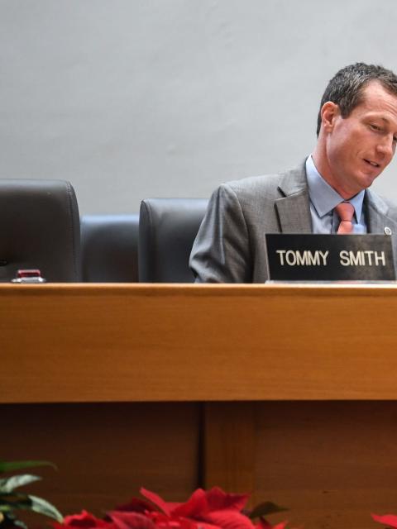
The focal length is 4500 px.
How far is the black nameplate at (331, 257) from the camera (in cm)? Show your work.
Endpoints: (266, 257), (393, 257)
True size: about 23.1 cm
Size in the image = 393 - 266 = 127 px
Distance from the camera = focal length * true size / size in the image = 4500 * 23.1 / 127 = 818.5 cm
